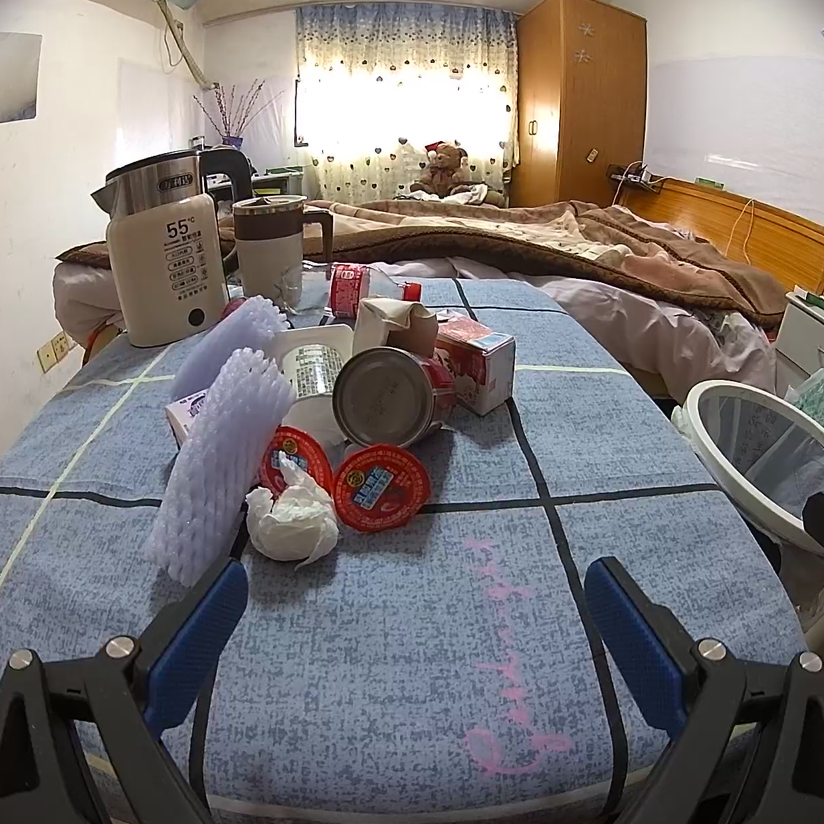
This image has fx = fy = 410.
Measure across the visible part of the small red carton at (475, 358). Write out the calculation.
Physical span ≈ 6.2 cm
Edge pixels: (471, 410), (478, 322)
Apparent span = √((478 - 471)² + (410 - 322)²) = 88 px
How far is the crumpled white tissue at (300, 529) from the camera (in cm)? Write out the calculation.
Physical span ≈ 4.1 cm
Edge pixels: (258, 487), (326, 555)
Apparent span = √((326 - 258)² + (555 - 487)²) = 96 px
Distance from the camera = focal length · physical span / apparent span = 410 · 4.1 / 96 = 17.5 cm
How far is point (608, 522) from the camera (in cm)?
20.5
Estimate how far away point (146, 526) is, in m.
0.19
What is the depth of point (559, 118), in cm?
156.0
